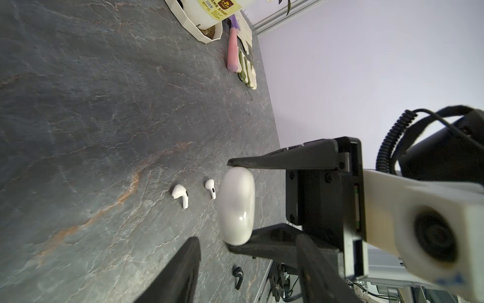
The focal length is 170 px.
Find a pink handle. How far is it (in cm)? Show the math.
Position in the image: (232, 58)
Edge pixels: (232, 71), (235, 27)
Apparent span = √((235 − 232)² + (71 − 27)²) = 44 px
Physical span ≈ 10.7 cm
Distance from the camera = focal length × physical span / apparent span = 170 × 10.7 / 44 = 41.3 cm
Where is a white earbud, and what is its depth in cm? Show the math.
Position in the image: (179, 192)
Edge pixels: (174, 187), (187, 201)
Apparent span = √((187 − 174)² + (201 − 187)²) = 19 px
Physical span ≈ 2.5 cm
Distance from the camera = focal length × physical span / apparent span = 170 × 2.5 / 19 = 22.4 cm
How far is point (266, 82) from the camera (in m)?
0.70
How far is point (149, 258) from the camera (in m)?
0.17
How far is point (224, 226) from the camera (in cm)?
9.8
